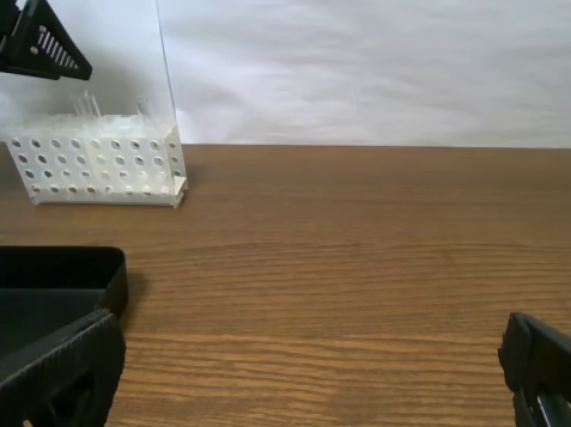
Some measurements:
To drag the tray at <29, 297> toward the middle of the image, which side of it do you hold, right or left?
Answer:
right
Suppose two grippers wait at opposite side edges of the image. Which one, left or right, has the shorter reach to the rack at <98, 166>?
Answer:
left
